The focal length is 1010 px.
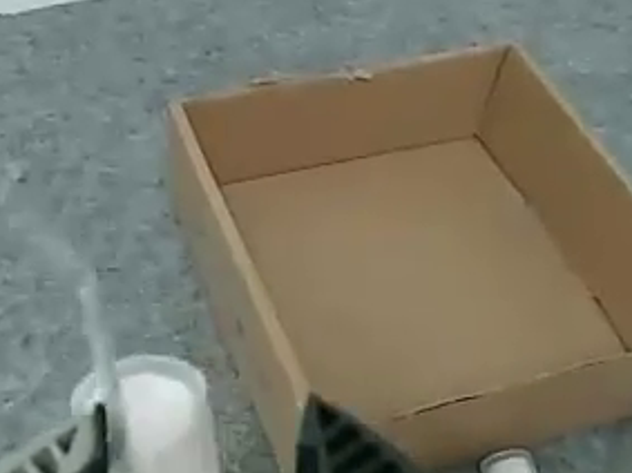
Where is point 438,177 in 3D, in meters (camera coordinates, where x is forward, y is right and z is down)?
(0.417, 0.050, -0.024)

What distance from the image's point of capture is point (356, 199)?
40.6 centimetres

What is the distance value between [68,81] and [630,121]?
9.52 inches

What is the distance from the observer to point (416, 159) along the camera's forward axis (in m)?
0.423

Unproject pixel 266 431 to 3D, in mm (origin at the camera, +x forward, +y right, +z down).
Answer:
(326, -16, 64)

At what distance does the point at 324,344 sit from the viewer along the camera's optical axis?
360mm

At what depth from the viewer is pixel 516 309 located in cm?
37.8

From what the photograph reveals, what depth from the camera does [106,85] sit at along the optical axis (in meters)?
0.427

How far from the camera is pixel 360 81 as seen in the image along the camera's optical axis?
0.393m

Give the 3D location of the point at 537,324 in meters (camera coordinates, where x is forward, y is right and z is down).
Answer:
(0.374, 0.080, 0.032)

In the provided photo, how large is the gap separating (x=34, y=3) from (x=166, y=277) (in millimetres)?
185

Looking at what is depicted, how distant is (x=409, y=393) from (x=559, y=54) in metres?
0.200

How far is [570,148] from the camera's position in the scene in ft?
1.261

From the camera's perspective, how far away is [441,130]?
1.398 ft

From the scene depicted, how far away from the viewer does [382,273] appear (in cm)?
38.4

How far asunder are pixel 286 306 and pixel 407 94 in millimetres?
101

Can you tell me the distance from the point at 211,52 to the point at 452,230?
0.136m
